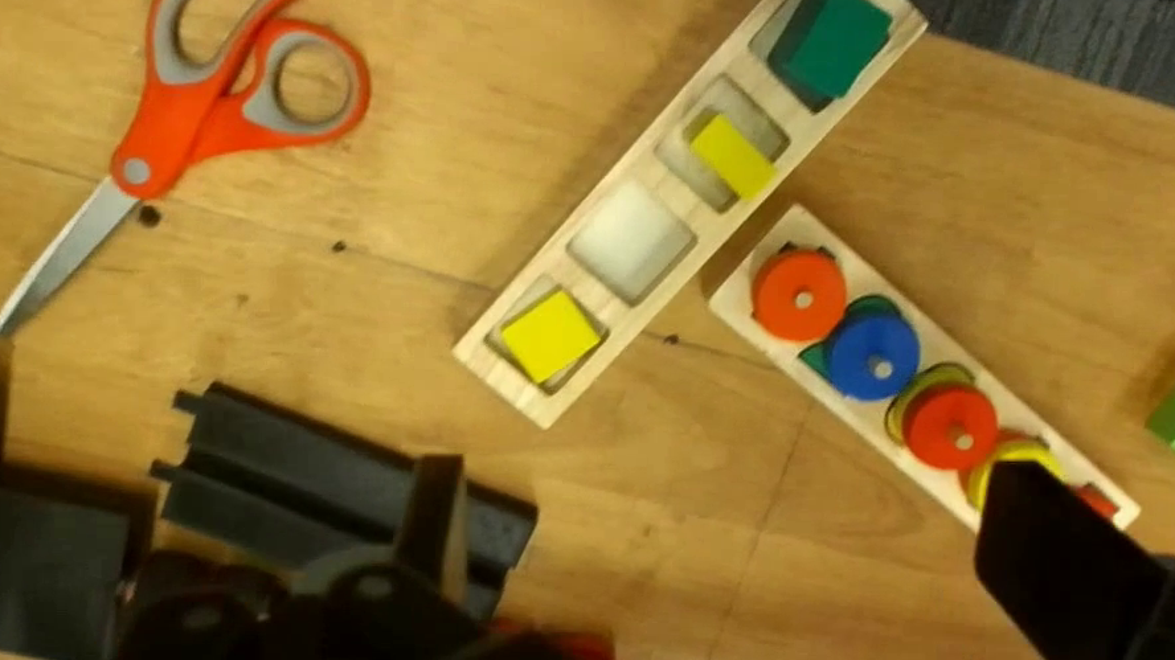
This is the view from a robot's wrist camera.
| less depth (the orange disc located at (801, 295) vs the light-brown wooden table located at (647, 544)) | the orange disc |
| depth at the wooden peg board | 16 inches |
| direct distance the light-brown wooden table–the redder disc located at (950, 425) | 6 inches |
